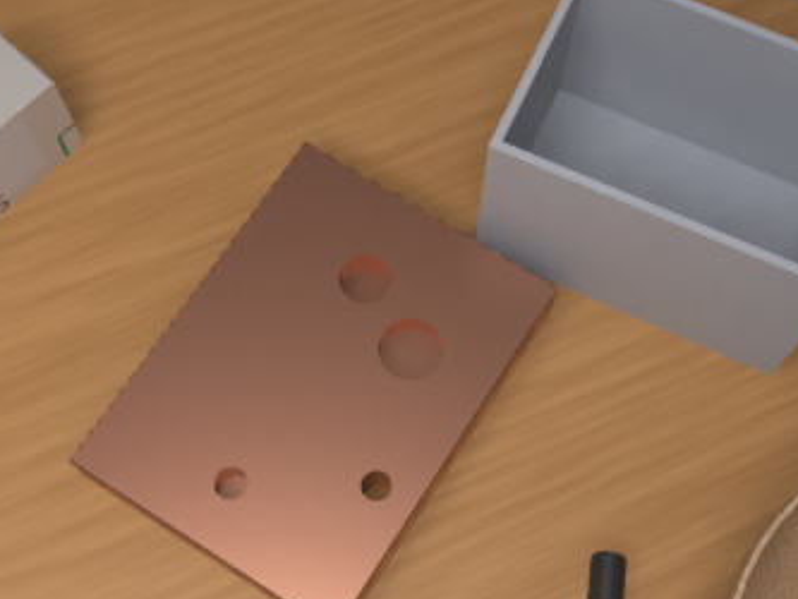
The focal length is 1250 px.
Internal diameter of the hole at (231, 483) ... 0.009m
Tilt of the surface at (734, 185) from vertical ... 90°
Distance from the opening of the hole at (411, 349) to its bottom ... 0.008m
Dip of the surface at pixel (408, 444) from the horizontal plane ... 0°
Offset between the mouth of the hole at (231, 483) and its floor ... 0.011m
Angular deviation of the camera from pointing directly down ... 22°
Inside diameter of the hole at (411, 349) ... 0.019m
